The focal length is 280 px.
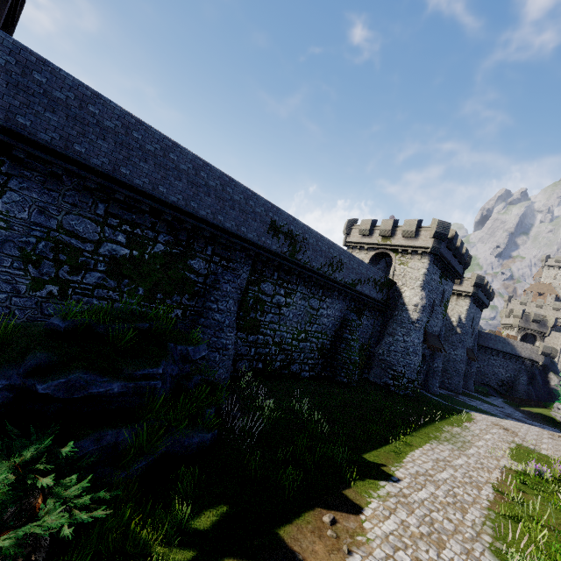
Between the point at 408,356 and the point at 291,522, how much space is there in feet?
74.6

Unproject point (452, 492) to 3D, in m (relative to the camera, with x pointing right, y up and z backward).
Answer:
(6.29, -7.73, -10.24)

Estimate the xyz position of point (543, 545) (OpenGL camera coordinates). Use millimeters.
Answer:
(7428, -7478, -7910)

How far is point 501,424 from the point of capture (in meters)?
24.3

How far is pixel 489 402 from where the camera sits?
125ft

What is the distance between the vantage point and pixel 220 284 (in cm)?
1477

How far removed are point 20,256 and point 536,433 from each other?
38.3 meters

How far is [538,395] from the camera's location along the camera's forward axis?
48156 millimetres

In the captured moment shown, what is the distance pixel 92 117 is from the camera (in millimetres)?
9969

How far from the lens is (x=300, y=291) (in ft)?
65.0

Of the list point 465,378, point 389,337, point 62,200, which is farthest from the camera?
point 465,378

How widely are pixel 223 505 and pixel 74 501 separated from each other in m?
3.39

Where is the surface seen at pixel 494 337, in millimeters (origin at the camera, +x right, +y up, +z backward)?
(39588, -10605, -51812)

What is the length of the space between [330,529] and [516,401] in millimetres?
58037

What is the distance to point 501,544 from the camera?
8047 mm

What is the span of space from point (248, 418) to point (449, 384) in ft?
128

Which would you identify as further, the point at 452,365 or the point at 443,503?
the point at 452,365

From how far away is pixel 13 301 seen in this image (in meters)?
9.69

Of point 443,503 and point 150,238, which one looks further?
point 150,238

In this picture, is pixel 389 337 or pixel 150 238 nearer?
pixel 150 238

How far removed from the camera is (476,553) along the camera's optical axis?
7395mm

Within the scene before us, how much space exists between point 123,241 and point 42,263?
2.76 meters

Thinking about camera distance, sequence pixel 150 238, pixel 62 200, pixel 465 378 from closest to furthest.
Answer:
pixel 62 200, pixel 150 238, pixel 465 378
